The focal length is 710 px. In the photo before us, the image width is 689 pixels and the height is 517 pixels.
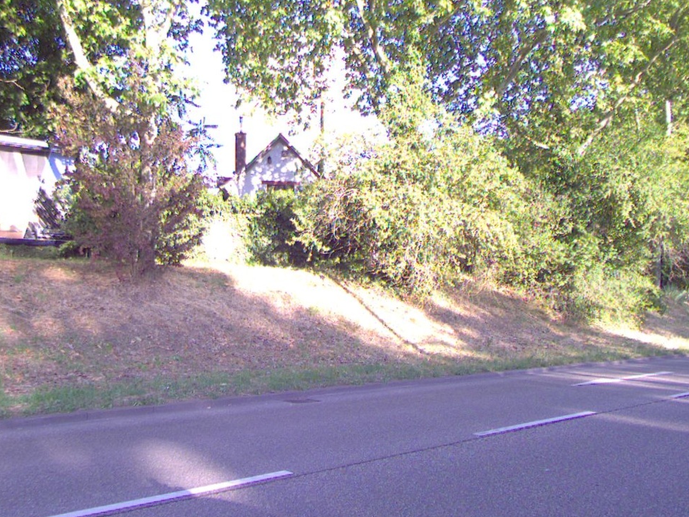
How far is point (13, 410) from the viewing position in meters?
8.31

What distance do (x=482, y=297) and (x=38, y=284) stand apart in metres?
15.6

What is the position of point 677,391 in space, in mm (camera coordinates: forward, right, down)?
(12945, 5706, 2234)

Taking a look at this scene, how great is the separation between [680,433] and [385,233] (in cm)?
1066

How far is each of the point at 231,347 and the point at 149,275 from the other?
9.75 ft

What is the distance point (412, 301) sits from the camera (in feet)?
70.5

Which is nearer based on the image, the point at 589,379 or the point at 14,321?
the point at 14,321

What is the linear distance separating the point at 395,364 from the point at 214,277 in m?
5.39

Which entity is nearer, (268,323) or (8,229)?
(268,323)

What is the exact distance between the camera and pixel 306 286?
1984 cm

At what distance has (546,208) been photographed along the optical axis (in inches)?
1107

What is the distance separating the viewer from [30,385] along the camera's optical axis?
999 centimetres

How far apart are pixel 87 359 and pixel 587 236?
21.2 meters

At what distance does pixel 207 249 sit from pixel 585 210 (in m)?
14.6

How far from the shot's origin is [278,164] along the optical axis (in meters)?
35.4

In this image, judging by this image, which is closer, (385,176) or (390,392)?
(390,392)

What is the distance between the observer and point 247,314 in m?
16.4

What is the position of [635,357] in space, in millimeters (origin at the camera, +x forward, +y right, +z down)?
(21115, 8174, 2739)

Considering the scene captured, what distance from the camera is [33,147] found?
19597 millimetres

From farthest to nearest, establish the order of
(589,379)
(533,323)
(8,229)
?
(533,323), (8,229), (589,379)

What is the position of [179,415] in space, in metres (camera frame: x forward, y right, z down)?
(9.04, -2.17, 1.98)

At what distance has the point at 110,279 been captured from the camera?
600 inches

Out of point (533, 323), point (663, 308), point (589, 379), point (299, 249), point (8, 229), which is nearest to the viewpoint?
point (589, 379)
